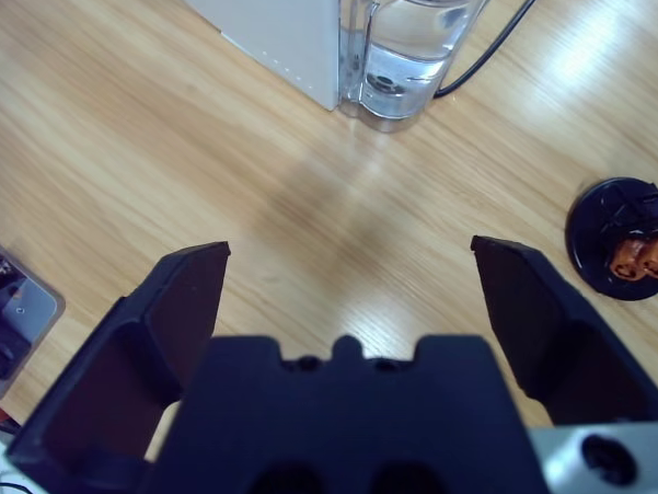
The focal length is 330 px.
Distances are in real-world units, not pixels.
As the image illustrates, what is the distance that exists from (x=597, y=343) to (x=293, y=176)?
25.8 cm

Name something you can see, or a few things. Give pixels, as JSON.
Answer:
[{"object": "clear water tank", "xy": [408, 47]}]

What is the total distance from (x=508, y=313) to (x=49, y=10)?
1.502ft

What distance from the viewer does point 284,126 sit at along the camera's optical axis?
298 millimetres

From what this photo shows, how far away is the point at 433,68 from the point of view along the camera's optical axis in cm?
21.1

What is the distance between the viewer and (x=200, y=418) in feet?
0.15

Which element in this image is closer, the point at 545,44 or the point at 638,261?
the point at 638,261

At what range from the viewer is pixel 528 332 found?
0.08 m

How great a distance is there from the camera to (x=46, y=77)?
0.31 metres

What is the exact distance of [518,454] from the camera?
0.04m

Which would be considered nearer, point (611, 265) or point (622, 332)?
point (611, 265)

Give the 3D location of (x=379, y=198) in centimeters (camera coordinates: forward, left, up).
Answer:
(29.0, -4.5, 4.3)

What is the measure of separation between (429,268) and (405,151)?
108mm

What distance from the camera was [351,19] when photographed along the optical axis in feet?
0.62

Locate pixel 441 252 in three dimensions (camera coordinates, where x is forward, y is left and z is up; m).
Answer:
(0.284, -0.100, -0.005)

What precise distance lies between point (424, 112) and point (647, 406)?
28.9cm

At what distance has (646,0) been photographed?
0.995 ft
